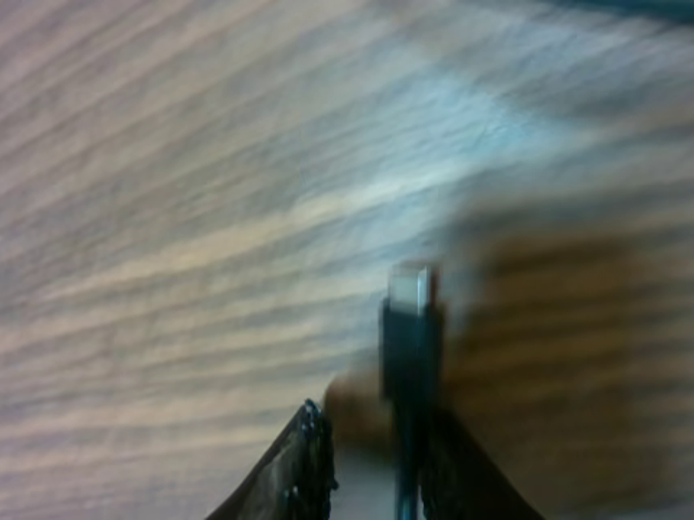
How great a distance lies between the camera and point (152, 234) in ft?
0.378

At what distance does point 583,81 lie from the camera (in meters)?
0.083

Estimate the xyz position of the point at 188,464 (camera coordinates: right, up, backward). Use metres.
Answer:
(-0.038, -0.050, -0.118)

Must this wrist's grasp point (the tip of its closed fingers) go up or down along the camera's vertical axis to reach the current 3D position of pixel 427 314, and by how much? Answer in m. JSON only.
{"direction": "up", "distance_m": 0.023}

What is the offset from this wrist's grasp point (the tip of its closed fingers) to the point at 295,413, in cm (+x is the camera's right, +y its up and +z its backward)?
(-2.0, -0.1, -1.3)

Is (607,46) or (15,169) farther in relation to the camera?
(15,169)

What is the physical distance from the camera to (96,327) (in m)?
0.123

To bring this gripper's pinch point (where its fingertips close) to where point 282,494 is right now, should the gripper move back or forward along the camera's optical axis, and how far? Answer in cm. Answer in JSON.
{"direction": "back", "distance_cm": 3.4}

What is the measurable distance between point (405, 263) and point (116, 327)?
0.246ft

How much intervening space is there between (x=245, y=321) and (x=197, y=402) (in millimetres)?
24

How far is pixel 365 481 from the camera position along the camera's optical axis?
0.102 meters

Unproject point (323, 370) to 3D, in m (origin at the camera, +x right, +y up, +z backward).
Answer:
(-0.005, -0.024, -0.105)

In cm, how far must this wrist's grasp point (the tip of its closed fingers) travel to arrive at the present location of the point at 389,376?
1.0

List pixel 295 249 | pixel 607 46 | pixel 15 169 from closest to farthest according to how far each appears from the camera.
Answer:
pixel 607 46 < pixel 295 249 < pixel 15 169

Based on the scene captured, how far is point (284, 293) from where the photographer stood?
10.6cm

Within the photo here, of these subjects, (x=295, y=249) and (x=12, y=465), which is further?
(x=12, y=465)

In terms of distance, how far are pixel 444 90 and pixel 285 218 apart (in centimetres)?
4.3

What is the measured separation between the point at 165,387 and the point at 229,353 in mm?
20

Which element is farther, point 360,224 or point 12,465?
point 12,465

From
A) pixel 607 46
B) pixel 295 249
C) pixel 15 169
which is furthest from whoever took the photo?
pixel 15 169

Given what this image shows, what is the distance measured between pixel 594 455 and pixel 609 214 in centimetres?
4.7

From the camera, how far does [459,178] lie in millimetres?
92

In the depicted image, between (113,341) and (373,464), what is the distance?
0.071 meters

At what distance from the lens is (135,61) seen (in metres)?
0.112

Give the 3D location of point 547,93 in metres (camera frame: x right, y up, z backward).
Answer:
(0.038, 0.032, -0.085)

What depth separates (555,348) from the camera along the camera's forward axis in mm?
89

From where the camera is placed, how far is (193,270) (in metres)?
0.113
